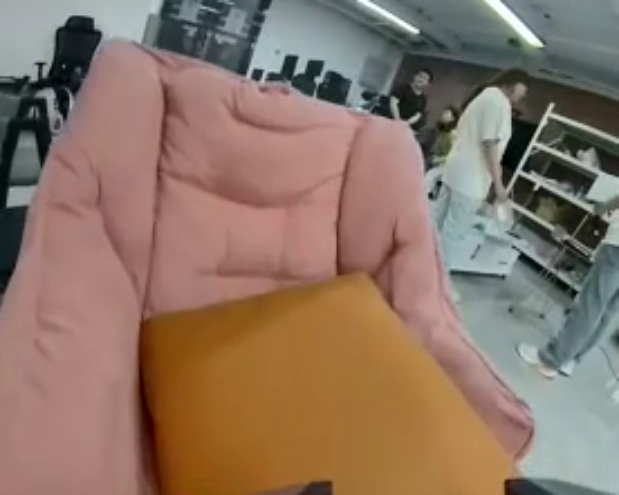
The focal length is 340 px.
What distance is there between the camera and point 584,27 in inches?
110.59

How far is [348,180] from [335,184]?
3.0 cm

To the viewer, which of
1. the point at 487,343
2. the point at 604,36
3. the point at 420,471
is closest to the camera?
the point at 420,471

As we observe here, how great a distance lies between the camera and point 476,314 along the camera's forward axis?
2068 millimetres

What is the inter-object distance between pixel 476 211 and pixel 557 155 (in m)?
2.583

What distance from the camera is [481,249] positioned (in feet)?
8.082

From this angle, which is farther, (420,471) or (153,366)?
(153,366)

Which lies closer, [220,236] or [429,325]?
[429,325]

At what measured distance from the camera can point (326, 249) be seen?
0.698m

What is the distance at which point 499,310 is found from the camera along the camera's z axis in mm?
2210

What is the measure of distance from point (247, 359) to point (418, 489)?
0.799 ft

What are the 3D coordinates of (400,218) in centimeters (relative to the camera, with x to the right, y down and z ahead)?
(17.2, -6.0, 65.3)

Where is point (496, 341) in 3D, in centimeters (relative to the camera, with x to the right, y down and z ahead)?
(113.5, 56.0, 180.8)

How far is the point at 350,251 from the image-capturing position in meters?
0.687

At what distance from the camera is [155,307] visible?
0.558 meters

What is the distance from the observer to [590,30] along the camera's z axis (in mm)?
2751

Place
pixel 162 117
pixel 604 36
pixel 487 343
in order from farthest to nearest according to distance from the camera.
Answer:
pixel 604 36, pixel 487 343, pixel 162 117

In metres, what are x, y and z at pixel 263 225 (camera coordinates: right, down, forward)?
(-0.087, -0.043, 0.677)

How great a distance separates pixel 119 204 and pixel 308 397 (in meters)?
0.394

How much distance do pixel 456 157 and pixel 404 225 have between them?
1635 mm

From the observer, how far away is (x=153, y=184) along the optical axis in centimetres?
59.2

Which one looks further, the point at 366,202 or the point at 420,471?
the point at 366,202

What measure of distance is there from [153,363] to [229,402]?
13.2 centimetres
